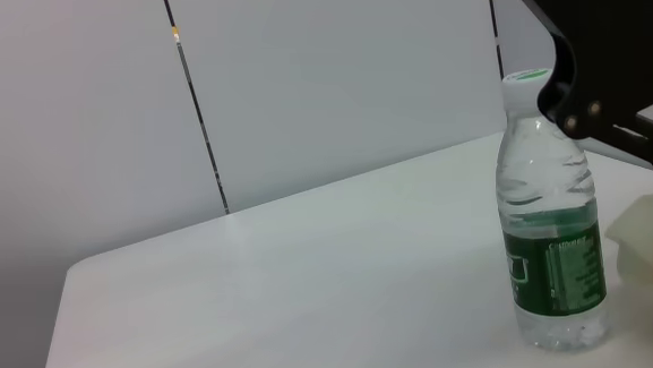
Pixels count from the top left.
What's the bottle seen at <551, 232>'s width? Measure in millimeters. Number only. 59
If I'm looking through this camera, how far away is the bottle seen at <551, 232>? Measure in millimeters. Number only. 413
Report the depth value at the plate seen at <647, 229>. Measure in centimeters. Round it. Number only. 48
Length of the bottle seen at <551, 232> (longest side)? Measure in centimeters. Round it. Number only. 18
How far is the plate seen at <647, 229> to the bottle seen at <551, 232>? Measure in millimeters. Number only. 109
